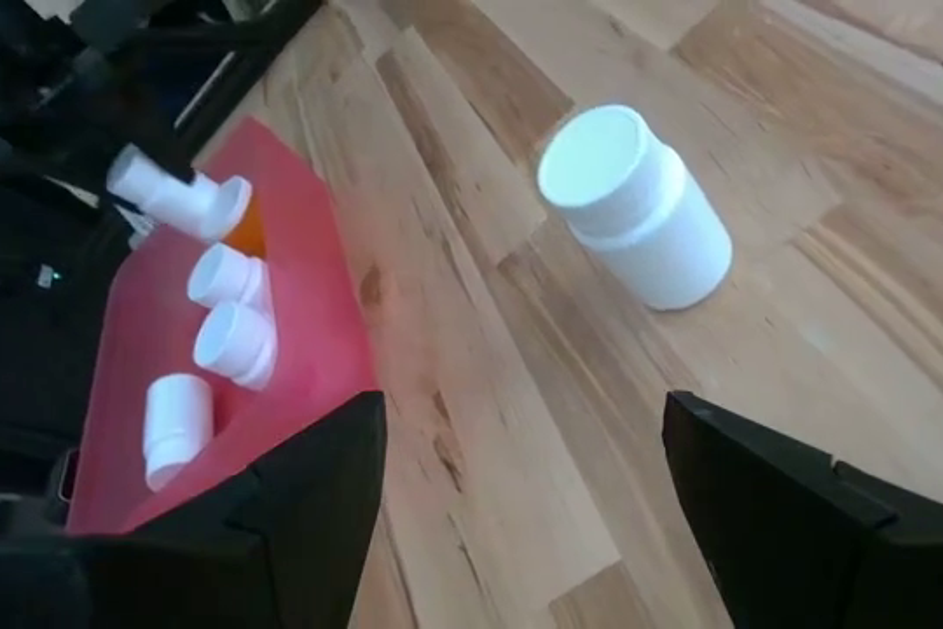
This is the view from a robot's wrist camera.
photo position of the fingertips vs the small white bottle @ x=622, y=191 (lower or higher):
Lower.
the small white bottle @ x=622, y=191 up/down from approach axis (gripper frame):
Up 33 mm.
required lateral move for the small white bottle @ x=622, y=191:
Right.
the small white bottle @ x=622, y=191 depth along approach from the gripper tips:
64 mm.
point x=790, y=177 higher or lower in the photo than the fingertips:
Higher.
